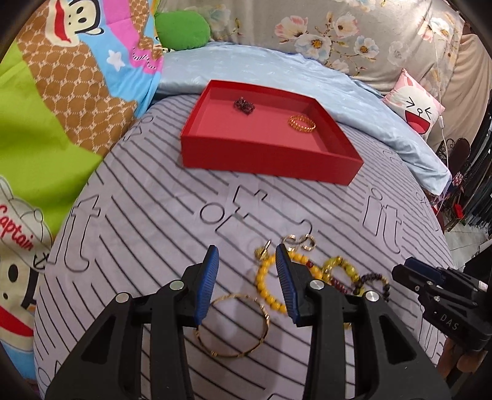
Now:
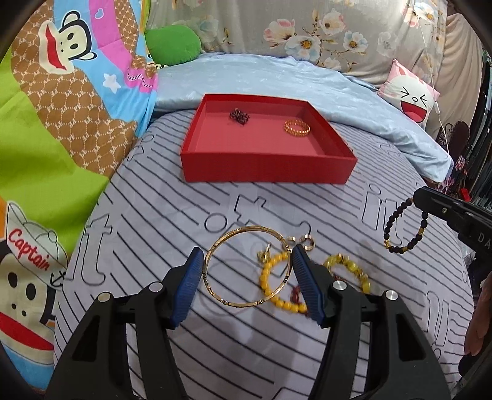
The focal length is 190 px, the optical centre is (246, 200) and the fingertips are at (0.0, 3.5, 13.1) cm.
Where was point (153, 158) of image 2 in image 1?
[150, 140]
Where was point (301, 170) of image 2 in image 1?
[305, 166]
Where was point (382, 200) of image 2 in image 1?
[383, 206]
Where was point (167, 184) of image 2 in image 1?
[164, 168]
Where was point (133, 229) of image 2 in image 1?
[123, 213]
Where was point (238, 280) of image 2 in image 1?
[233, 277]
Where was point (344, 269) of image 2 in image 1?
[343, 272]
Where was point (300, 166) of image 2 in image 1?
[304, 162]
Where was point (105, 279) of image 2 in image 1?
[89, 266]
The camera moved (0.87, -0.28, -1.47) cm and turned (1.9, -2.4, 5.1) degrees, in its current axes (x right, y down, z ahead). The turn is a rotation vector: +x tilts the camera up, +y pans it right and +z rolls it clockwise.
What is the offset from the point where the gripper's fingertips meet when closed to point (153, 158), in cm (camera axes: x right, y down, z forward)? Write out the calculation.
Same point in image 1: (150, 140)
Lens distortion: too large to triangulate
Depth ≈ 27.7 cm
Right of the camera ≈ -15.1 cm
Down from the camera ≈ -6.7 cm
From the fingertips = (right, down, depth) - fingertips = (-15.1, -6.7, 27.7) - (0.0, 3.5, 13.1) = (-15.1, -10.2, 14.6) cm
Between the fingers? no
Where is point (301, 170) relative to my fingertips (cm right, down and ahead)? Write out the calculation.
Same point in image 1: (305, 166)
Lens distortion: small
Corrected for the turn = (305, 166) rotated by (-1.9, 2.4, -5.1) degrees = (310, 167)
Parallax in x = 310 - 301 = 9 px, too small to triangulate
Depth ≈ 24.4 cm
Right of the camera ≈ 7.4 cm
Down from the camera ≈ -3.9 cm
From the fingertips = (right, down, depth) - fingertips = (7.4, -3.9, 24.4) - (0.0, 3.5, 13.1) = (7.4, -7.4, 11.3) cm
Between the fingers? no
